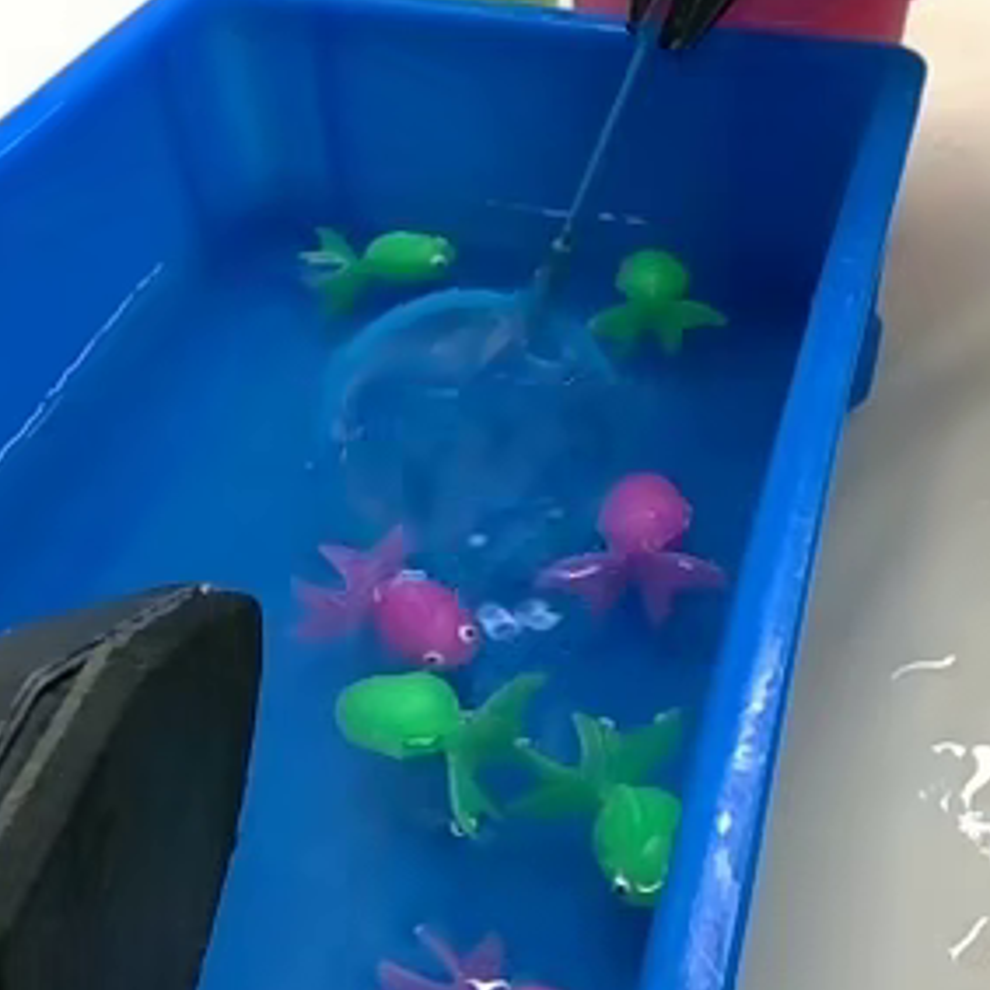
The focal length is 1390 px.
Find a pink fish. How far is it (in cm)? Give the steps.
Position in the image: (648, 515)
Endpoints: (610, 606), (689, 508)
Apparent size = √((689 - 610)² + (606 - 508)²) = 126 px
Physical size ≈ 2.7 cm
Distance = focal length × physical size / apparent size = 1390 × 2.7 / 126 = 29.8 cm
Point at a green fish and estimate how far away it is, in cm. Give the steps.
Position in the image: (397, 257)
Endpoints: (313, 271), (449, 271)
Apparent size = 449 - 313 = 136 px
Physical size ≈ 3.6 cm
Distance = focal length × physical size / apparent size = 1390 × 3.6 / 136 = 36.8 cm
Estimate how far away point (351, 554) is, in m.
0.284
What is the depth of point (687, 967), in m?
0.160
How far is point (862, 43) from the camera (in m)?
0.306
